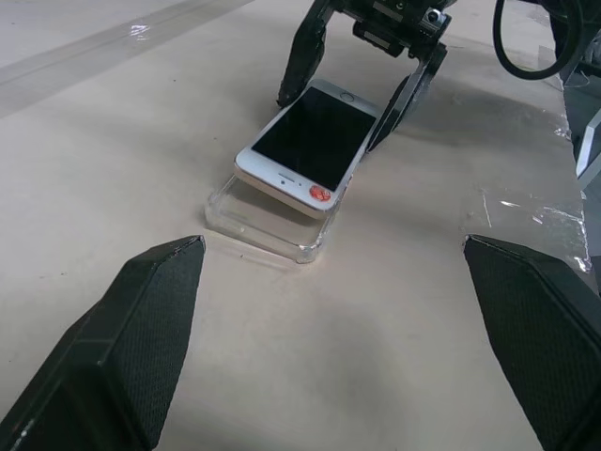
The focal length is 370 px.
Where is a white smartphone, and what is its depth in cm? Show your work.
Position in the image: (301, 160)
Opposite edges: (270, 122), (354, 167)
Size in the image = sqrt((354 - 270)**2 + (167 - 122)**2) = 95 px
True size ~ 5.5 cm
Depth = focal length * true size / size in the image = 370 * 5.5 / 95 = 21.4 cm
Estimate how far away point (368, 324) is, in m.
0.151
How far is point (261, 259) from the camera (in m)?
0.169
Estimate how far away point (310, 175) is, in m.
0.196
